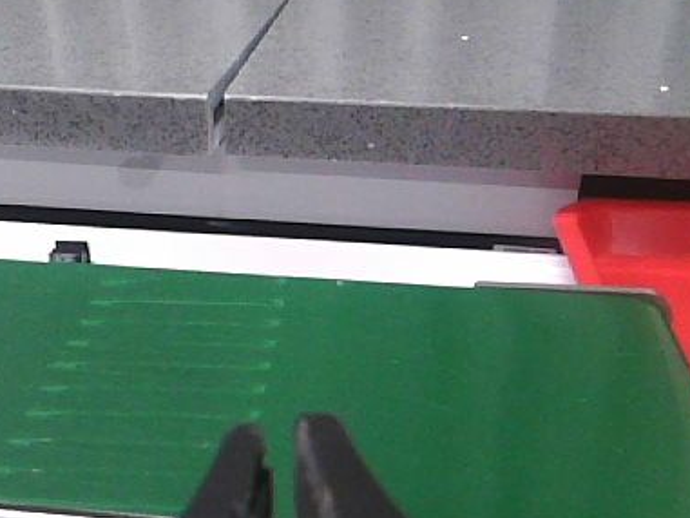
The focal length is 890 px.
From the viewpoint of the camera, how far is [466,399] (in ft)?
1.041

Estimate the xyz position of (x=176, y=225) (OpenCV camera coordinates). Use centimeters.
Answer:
(-11.2, -2.2, 58.5)

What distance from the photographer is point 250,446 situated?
103 millimetres

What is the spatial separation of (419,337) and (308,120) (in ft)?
0.720

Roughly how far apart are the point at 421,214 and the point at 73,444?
0.331 m

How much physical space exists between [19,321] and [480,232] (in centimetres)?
31.9

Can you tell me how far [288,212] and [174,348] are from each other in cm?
25.4

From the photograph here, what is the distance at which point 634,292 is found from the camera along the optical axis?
0.387m

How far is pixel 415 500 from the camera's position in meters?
0.272

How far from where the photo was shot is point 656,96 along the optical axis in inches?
21.52

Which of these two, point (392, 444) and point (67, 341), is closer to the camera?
point (392, 444)

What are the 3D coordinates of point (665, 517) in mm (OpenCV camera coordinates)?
(93, 76, 273)

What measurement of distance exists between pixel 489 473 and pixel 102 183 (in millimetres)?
374

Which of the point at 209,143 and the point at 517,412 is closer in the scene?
the point at 517,412

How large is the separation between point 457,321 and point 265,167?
0.772 feet

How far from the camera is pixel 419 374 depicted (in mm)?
329

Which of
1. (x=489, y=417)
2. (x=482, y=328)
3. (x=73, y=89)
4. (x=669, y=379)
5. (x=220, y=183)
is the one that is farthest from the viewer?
(x=220, y=183)

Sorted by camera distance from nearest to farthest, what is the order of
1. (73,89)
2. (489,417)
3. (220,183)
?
(489,417) < (73,89) < (220,183)

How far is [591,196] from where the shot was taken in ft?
1.821

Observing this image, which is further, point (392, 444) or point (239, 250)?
point (239, 250)

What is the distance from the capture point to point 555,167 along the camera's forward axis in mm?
535

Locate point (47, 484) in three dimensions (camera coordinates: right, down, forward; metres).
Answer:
(-0.091, 0.069, 0.269)

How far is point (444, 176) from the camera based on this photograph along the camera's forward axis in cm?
55.5
